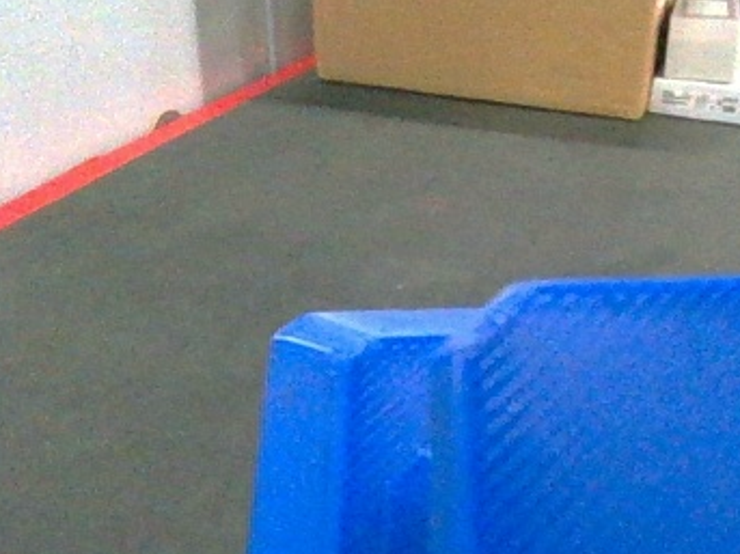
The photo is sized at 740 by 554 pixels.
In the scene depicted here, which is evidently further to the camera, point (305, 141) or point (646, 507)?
point (305, 141)

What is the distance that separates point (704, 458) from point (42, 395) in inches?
22.96

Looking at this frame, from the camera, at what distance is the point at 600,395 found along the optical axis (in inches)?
2.82

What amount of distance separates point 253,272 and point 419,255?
145 millimetres

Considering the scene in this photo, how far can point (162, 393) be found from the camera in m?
0.593

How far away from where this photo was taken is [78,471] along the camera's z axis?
20.47 inches

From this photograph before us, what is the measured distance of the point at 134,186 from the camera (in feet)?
3.082

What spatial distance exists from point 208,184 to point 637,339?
895mm

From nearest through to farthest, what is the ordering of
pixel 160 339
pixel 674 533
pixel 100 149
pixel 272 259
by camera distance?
pixel 674 533 → pixel 160 339 → pixel 272 259 → pixel 100 149

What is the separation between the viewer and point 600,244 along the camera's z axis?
0.800 m

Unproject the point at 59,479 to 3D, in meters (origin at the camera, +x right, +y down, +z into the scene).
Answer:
(-0.177, 0.117, 0.512)

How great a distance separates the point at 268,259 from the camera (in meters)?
0.778

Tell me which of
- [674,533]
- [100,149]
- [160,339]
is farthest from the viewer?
[100,149]

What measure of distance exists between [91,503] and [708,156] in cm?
82.0

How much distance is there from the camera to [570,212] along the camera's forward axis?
0.872m

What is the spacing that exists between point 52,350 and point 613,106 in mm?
795

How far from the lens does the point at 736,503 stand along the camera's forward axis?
65 mm

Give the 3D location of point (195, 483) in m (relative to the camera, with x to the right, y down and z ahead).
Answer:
(-0.099, 0.119, 0.504)

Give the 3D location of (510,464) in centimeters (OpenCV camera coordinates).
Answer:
(1.1, 1.5, 6.7)

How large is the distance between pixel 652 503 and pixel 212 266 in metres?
0.722

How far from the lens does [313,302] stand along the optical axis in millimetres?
703

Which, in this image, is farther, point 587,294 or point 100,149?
point 100,149
